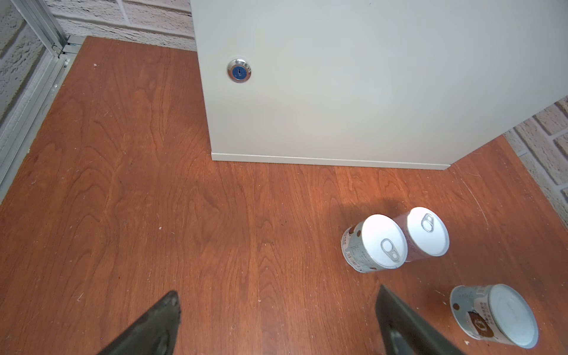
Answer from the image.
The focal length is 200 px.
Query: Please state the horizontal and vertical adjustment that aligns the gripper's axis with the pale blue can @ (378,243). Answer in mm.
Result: Right by 151 millimeters and down by 117 millimeters
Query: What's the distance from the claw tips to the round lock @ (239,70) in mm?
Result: Approximately 215 millimeters
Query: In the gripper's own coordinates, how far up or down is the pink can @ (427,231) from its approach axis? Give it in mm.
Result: Down by 120 millimeters
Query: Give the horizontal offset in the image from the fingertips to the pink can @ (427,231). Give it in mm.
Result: Right by 244 millimeters
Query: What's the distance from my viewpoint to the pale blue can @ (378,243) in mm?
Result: Approximately 297 millimeters
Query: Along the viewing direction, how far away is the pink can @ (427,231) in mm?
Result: Approximately 323 millimeters
